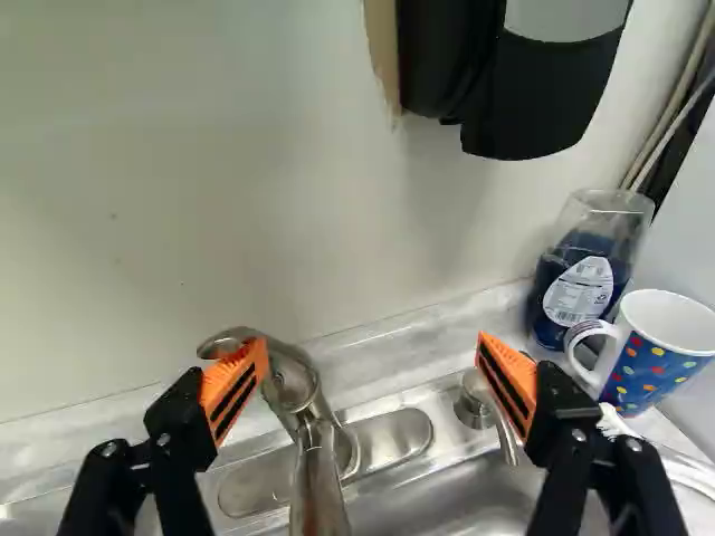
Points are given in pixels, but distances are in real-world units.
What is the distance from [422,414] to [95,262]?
1.266ft

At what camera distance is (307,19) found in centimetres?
17.6

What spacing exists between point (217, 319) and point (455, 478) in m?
0.335

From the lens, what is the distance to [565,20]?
0.129 metres

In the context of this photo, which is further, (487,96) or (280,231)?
(280,231)

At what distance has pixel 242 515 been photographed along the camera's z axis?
0.288 meters

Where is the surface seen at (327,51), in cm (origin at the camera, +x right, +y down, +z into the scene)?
(-2.9, -16.2, 18.9)

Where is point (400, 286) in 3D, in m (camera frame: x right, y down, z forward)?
(0.042, 0.010, 0.343)

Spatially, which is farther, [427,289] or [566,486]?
[427,289]

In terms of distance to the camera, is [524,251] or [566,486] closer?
[566,486]

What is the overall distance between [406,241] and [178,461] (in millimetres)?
261

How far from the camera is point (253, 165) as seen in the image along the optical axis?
21.9 cm

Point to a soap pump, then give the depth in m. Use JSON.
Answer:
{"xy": [477, 402], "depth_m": 0.313}

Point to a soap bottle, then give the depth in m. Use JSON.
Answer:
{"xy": [581, 279], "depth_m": 0.299}

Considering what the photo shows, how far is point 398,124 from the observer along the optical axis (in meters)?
0.229

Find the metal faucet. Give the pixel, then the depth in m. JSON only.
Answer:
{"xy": [320, 476], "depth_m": 0.161}

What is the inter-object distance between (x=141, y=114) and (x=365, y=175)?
170mm

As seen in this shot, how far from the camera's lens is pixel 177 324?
28.6cm

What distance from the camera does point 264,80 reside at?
0.620 feet

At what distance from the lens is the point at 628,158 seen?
31.3 cm
